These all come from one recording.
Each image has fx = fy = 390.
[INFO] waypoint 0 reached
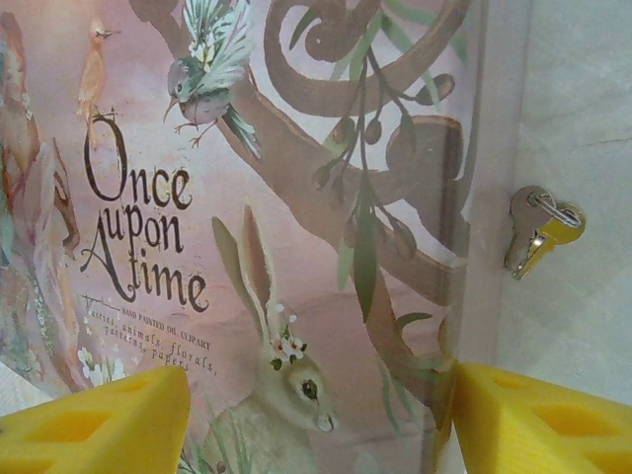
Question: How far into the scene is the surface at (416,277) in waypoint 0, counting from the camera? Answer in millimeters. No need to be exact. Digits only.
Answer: 68

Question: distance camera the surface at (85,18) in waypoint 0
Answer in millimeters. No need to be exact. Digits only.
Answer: 115

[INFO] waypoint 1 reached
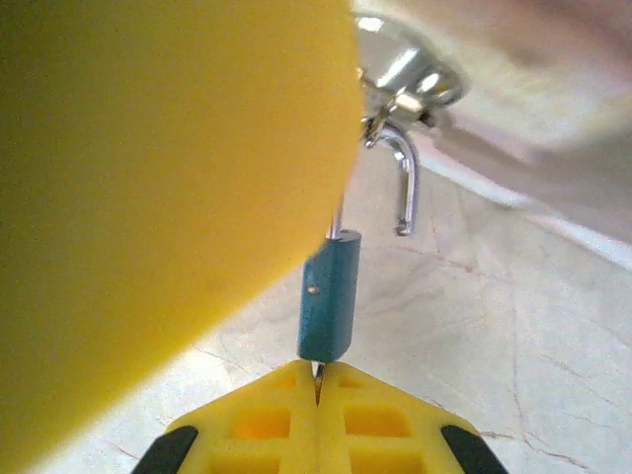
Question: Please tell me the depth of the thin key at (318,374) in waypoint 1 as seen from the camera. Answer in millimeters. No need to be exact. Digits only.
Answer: 85

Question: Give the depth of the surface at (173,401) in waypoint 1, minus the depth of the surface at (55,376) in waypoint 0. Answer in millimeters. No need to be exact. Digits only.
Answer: -30

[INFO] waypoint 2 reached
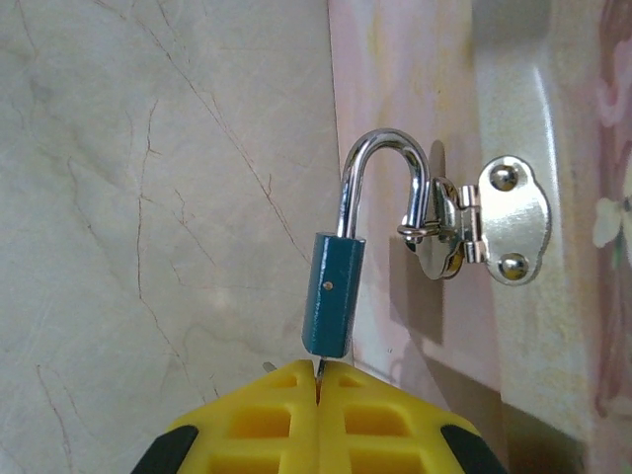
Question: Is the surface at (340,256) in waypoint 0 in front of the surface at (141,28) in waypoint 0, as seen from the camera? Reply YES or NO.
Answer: YES.

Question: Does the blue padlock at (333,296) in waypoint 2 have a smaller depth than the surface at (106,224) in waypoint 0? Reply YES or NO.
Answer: YES.

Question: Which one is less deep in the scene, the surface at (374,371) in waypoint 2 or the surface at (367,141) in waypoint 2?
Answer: surface at (367,141) in waypoint 2

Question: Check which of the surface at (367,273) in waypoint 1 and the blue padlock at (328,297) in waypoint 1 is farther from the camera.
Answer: surface at (367,273) in waypoint 1

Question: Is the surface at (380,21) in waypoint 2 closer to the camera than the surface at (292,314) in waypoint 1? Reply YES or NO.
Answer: YES.

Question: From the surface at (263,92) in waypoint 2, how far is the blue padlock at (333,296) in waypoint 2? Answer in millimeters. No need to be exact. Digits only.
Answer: 83

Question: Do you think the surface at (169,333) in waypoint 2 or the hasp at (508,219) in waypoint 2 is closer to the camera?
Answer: hasp at (508,219) in waypoint 2

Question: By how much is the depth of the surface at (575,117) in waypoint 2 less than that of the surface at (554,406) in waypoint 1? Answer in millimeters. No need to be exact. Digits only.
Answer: 60

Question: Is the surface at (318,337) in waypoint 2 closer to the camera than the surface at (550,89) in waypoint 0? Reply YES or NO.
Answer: YES.

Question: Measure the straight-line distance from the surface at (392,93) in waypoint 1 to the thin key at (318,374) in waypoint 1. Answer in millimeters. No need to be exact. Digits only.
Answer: 82

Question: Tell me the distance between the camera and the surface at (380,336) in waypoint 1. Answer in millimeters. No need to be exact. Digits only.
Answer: 129

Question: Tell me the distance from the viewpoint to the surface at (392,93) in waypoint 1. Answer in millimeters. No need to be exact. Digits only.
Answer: 114

